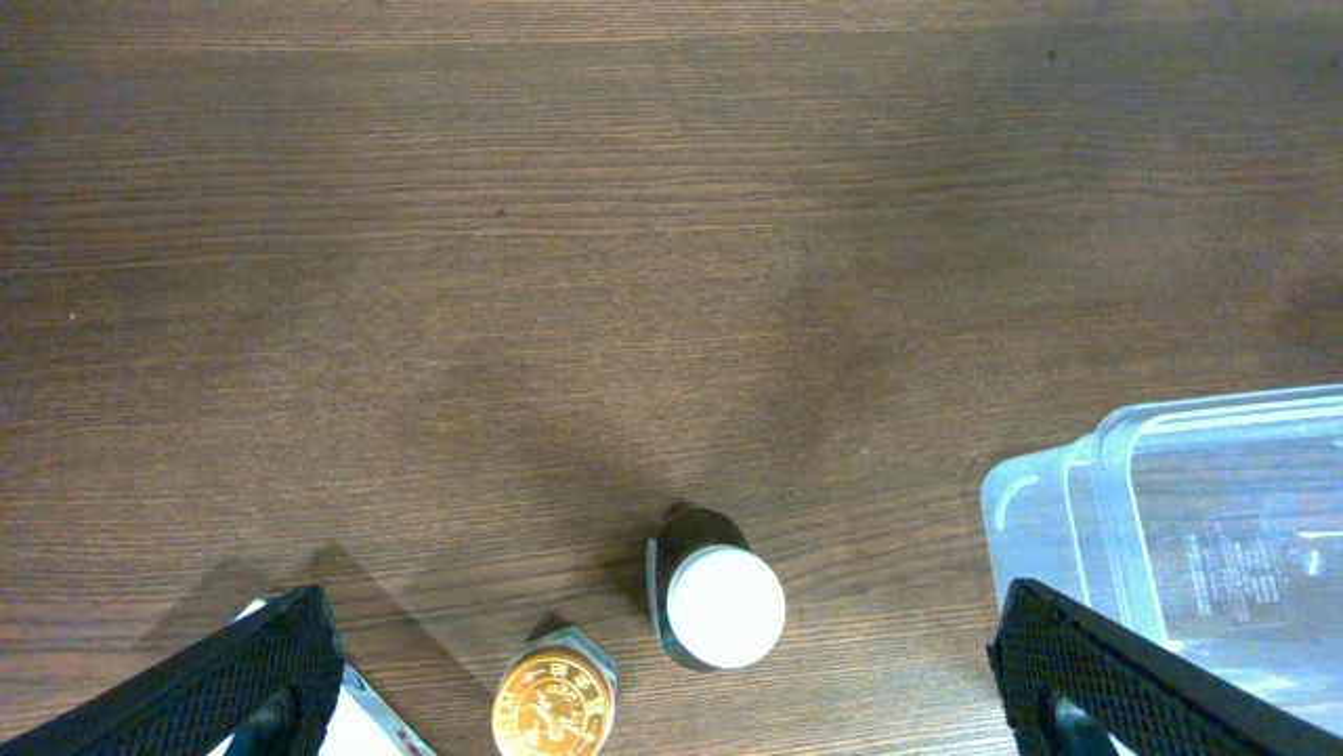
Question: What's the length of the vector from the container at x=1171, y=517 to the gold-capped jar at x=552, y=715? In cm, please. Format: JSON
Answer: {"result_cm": 28.2}

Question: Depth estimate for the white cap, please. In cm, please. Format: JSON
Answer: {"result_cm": 17.6}

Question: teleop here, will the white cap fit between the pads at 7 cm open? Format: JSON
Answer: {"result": true}

